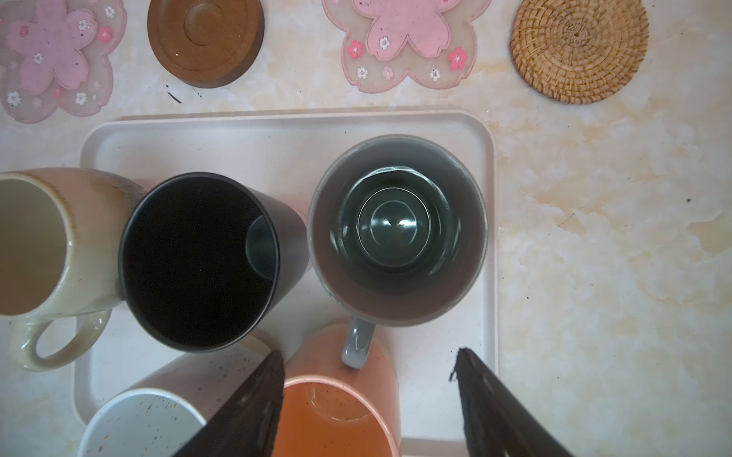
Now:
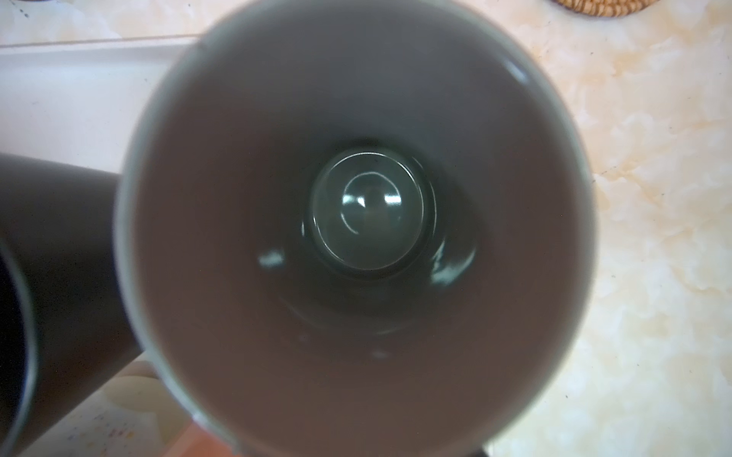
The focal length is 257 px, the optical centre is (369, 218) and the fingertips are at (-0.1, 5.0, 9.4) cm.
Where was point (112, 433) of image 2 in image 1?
[245, 359]
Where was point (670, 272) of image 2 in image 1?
[635, 284]
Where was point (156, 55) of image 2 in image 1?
[279, 123]
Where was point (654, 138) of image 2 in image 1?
[617, 185]
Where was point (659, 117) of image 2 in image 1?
[620, 170]
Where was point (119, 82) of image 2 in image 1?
[252, 137]
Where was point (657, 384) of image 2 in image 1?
[630, 373]
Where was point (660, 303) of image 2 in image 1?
[629, 308]
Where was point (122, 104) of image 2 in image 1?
[253, 151]
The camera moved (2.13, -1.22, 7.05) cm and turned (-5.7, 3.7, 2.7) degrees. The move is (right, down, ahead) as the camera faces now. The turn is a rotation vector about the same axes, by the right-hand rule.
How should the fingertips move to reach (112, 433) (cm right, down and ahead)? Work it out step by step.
In image 1: (245, 359)
Lens distortion: small
Corrected for the turn = (245, 359) rotated by (5.7, -3.7, -2.7) degrees = (237, 337)
Parallax in x = 237 - 112 = 125 px
Pixels from centre = 237 - 369 = -132 px
Depth = (focal length * move right - pixels from centre * move ahead) / parallax = (257 * 2.13 - (-132) * 7.05) / 125 = (547.41 - (-930.6)) / 125 = 1478.01 / 125 = 11.8 cm
Right of the camera ≈ -11.8 cm
Down from the camera ≈ 9.3 cm
Offset = (right, down, depth) - fingertips = (-11.8, 9.3, 11.8) - (-0.1, 5.0, 9.4) = (-11.7, 4.3, 2.4) cm
Between the fingers? no
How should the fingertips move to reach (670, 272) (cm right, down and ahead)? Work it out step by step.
In image 1: (635, 284)
Lens distortion: small
Corrected for the turn = (635, 284) rotated by (5.7, -3.7, -2.7) degrees = (601, 243)
Parallax in x = 601 - 670 = -69 px
Pixels from centre = 601 - 369 = 232 px
Depth = (focal length * move right - pixels from centre * move ahead) / parallax = (257 * 2.13 - 232 * 7.05) / (-69) = (547.41 - 1635.6) / (-69) = -1088.19 / (-69) = 15.8 cm
Right of the camera ≈ 18.6 cm
Down from the camera ≈ 3.1 cm
Offset = (right, down, depth) - fingertips = (18.6, 3.1, 15.8) - (-0.1, 5.0, 9.4) = (18.7, -1.9, 6.4) cm
Between the fingers? no
